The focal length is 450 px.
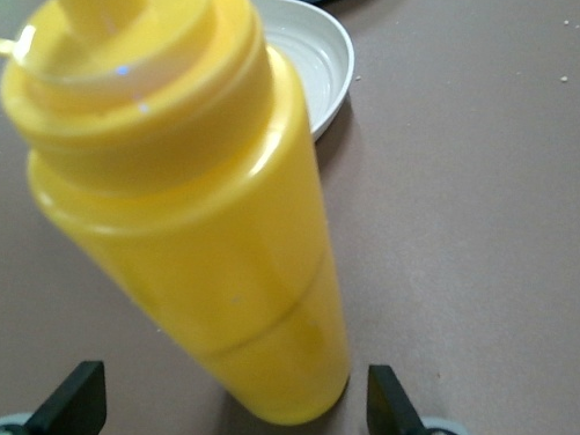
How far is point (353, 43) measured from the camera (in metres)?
0.31

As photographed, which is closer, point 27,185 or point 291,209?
point 291,209

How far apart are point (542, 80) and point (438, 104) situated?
0.195 ft

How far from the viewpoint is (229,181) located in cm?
6.0

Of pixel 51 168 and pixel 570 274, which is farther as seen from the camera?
pixel 570 274

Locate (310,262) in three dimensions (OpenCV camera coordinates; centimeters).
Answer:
(0.4, 0.9, 9.1)

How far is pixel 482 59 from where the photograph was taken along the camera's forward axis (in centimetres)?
27.8

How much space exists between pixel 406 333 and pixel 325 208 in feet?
0.24

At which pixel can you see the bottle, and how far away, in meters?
[185,185], 0.060 meters

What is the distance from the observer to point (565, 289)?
7.16 inches

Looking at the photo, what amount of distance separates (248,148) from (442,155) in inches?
7.67

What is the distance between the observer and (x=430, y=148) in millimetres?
240

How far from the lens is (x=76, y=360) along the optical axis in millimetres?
199

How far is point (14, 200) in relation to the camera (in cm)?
27.4

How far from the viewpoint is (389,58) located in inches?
11.64

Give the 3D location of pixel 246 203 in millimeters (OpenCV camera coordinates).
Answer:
(-6, -2, 63)

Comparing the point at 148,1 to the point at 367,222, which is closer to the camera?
the point at 148,1
